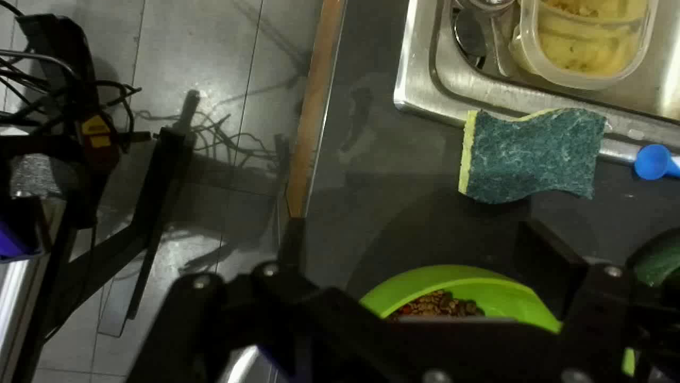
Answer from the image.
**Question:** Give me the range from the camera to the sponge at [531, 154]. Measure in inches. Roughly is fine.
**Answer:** Close to 12 in.

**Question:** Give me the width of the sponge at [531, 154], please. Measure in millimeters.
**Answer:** Around 62 mm across.

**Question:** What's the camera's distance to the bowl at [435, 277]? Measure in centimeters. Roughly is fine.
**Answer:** It's 25 cm away.

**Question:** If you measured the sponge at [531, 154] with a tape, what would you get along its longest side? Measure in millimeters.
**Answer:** I'd put the sponge at [531, 154] at 111 mm.

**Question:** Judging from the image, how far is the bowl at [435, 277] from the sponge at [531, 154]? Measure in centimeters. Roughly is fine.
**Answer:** Approximately 13 cm.

